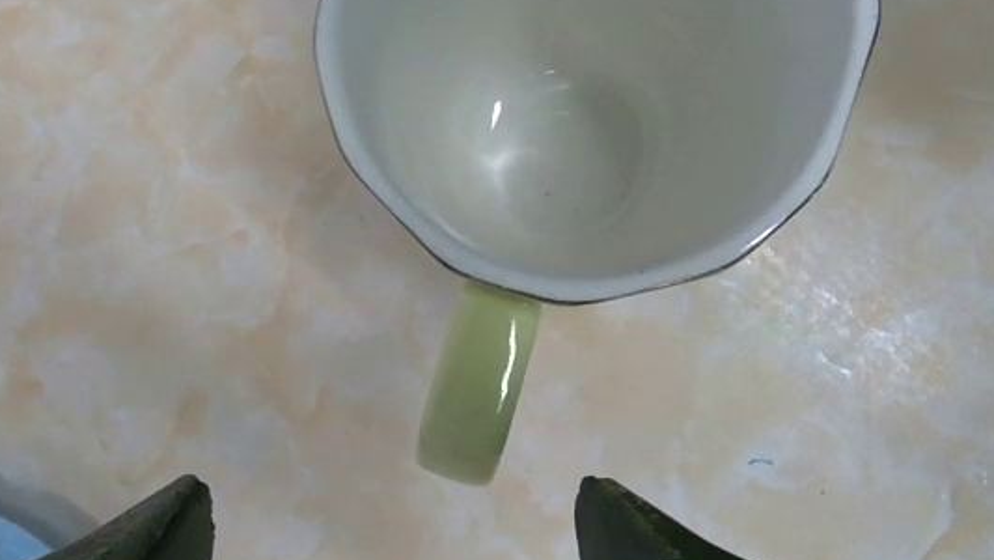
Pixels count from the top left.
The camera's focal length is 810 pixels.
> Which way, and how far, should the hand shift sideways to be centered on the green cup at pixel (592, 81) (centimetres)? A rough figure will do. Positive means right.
+5
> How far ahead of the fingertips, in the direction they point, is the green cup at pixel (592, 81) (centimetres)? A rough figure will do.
13
